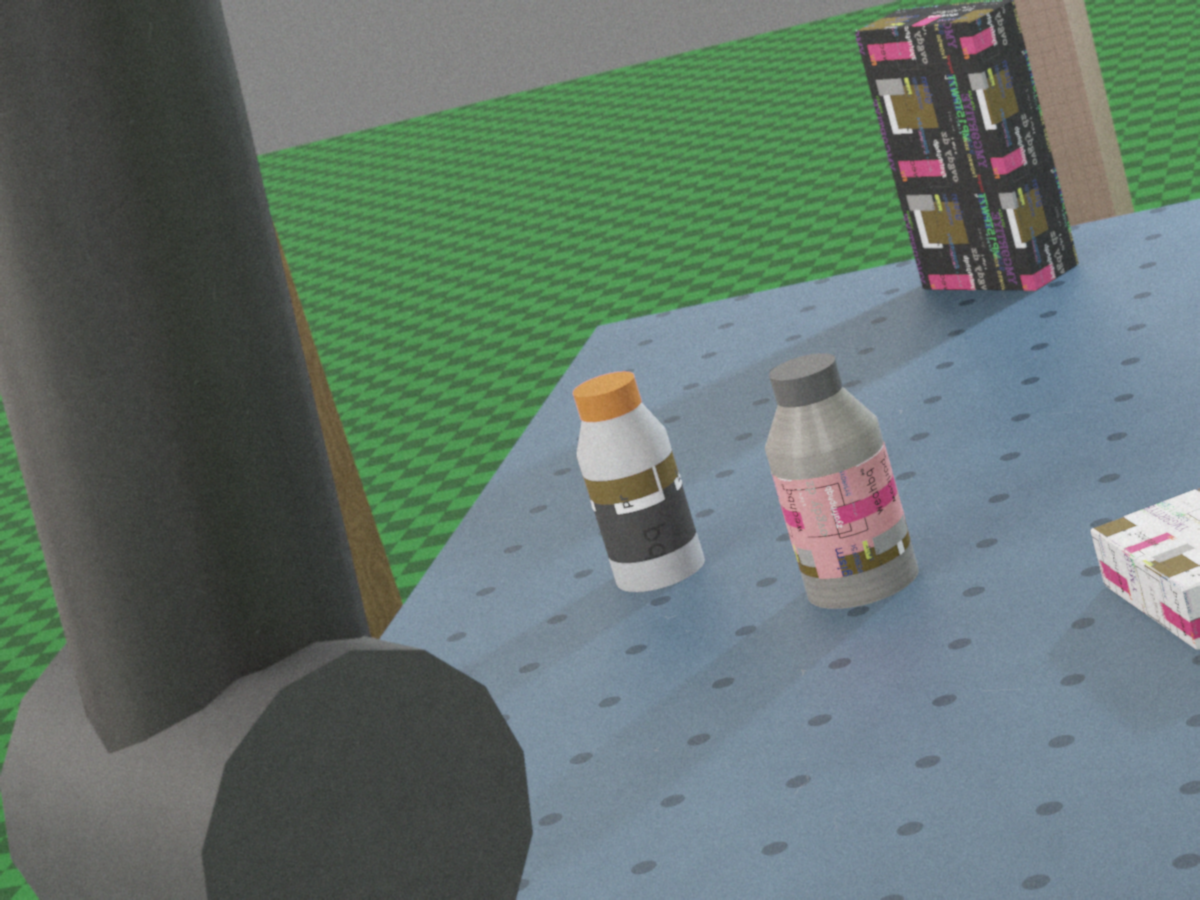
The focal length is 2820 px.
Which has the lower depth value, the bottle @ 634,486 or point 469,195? the bottle @ 634,486
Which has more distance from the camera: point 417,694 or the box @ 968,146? the box @ 968,146
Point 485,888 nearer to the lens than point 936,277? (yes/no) yes
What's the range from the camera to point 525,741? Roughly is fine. about 121 cm
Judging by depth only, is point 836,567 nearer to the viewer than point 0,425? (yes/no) yes
